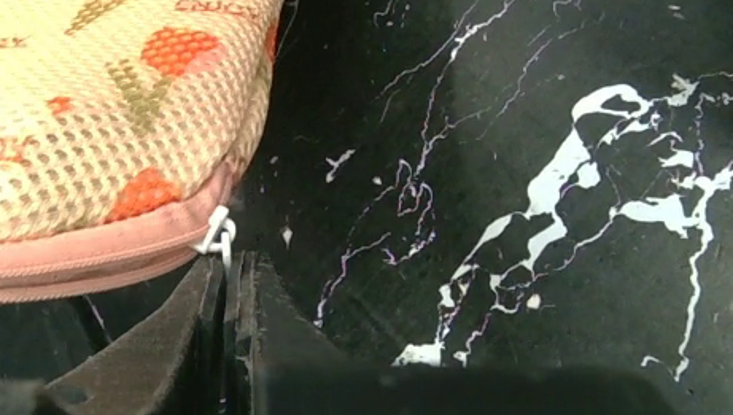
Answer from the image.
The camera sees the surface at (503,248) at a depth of 234 millimeters.
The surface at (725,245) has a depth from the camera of 206 millimeters.
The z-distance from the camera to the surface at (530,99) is 243 millimeters.
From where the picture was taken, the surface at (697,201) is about 213 millimeters away.
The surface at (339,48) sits 286 millimeters from the camera.
